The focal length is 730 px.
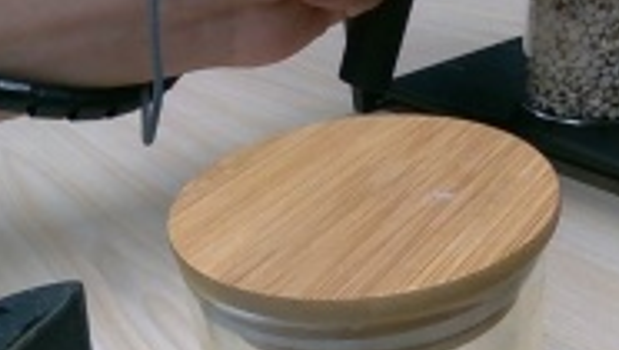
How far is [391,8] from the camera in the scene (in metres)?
0.325

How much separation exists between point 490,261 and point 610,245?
17.8 cm

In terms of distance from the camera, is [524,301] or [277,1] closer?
[524,301]

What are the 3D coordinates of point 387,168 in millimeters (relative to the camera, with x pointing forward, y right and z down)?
(139, 15, -1)

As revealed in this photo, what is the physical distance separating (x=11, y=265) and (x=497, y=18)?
402 millimetres

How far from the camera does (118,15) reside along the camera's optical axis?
28.9 cm

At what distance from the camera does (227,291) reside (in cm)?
10.9

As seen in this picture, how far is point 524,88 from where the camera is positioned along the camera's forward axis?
0.390m

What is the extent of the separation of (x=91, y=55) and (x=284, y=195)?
187mm

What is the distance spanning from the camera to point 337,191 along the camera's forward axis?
5.20 inches

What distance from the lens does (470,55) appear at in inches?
18.13

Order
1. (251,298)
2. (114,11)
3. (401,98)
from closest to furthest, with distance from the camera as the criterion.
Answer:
(251,298) < (114,11) < (401,98)

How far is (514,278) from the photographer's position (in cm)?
11.0

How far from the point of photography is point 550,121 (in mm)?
347

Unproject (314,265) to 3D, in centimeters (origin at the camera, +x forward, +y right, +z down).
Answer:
(11.1, 0.1, 1.4)

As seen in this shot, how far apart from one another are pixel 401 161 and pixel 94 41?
0.617 feet

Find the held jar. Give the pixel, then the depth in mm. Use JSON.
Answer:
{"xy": [600, 15], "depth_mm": 328}

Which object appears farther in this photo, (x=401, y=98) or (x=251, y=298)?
(x=401, y=98)
